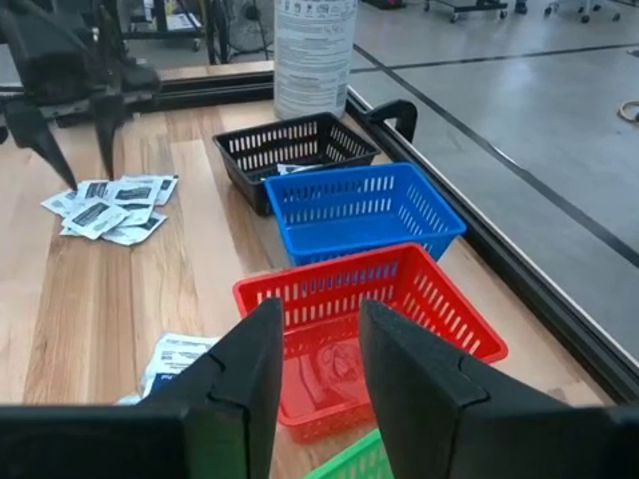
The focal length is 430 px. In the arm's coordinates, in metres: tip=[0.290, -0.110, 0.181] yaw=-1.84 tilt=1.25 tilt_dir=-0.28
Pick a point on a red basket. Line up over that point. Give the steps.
Red basket: pixel (394, 275)
Spot straight below the gripper: below the picture
Offset right in the picture ≈ 0.085 m
Offset up in the picture ≈ 0.181 m
Picture right, in the arm's axes = (cos(yaw), sin(yaw)) = (cos(-1.84), sin(-1.84)) = (-0.266, -0.964)
Picture up, in the arm's axes = (-sin(yaw), cos(yaw)) = (0.964, -0.266)
Move = offset right × picture right + offset up × picture up = 0.085 × (-0.266, -0.964) + 0.181 × (0.964, -0.266) = (0.152, -0.130) m
Goal = tip + move = (0.290, -0.110) + (0.152, -0.130) = (0.442, -0.240) m
Length of the move = √(0.152² + (-0.130)²) = 0.200 m
Lined up before the move (within 0.02 m)? 0.200 ≥ 0.02, so no
